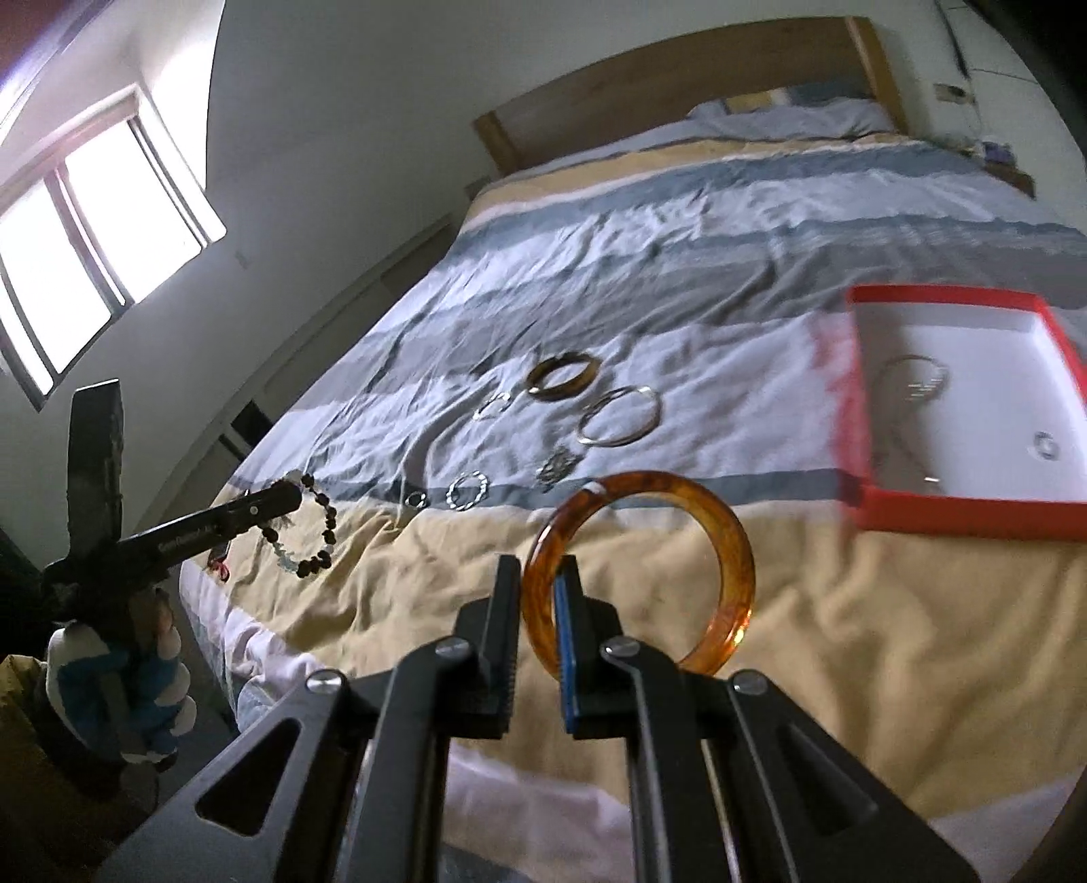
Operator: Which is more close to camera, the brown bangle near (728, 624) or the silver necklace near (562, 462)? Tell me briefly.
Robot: The brown bangle.
